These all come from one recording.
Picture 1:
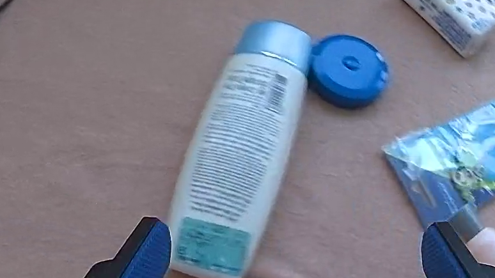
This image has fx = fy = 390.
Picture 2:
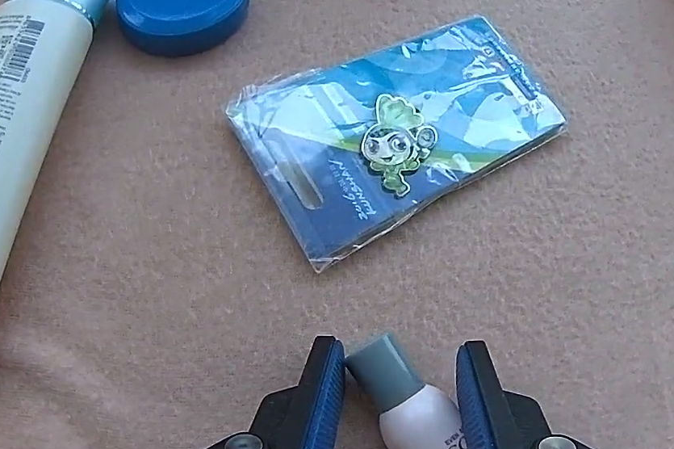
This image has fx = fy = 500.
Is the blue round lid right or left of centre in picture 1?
Right.
